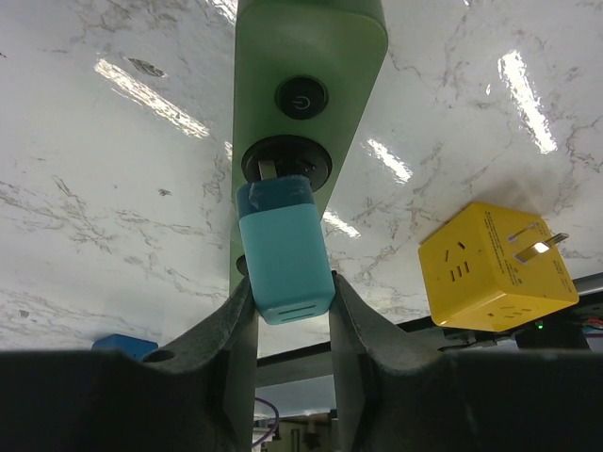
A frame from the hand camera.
Between the power button and the turquoise adapter block near column 279, row 220, which one has the shorter length in reality?
=> power button
Compared to the turquoise adapter block near column 279, row 220, does the yellow block near column 480, row 287 lie to the left or the right in this wrist-camera image?
=> right
one word, left or right: which side of the yellow block near column 480, row 287 is the power button on in the picture?
=> left
